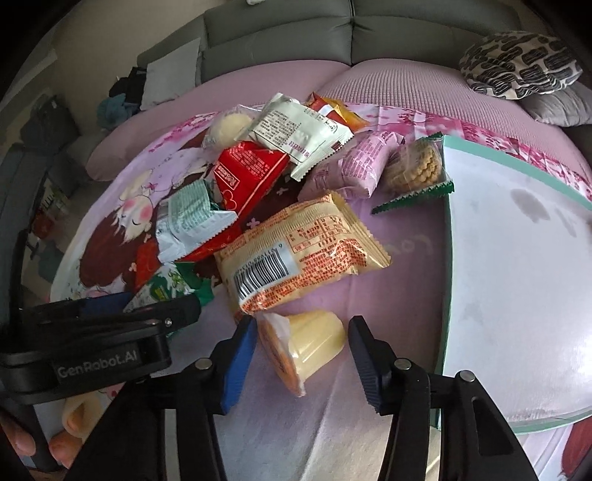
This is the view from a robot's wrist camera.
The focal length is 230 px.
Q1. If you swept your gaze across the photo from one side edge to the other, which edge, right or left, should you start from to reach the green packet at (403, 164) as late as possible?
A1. left

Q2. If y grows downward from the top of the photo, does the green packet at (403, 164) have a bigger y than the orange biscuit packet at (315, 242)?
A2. no

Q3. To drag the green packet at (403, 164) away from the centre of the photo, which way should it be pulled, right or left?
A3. right

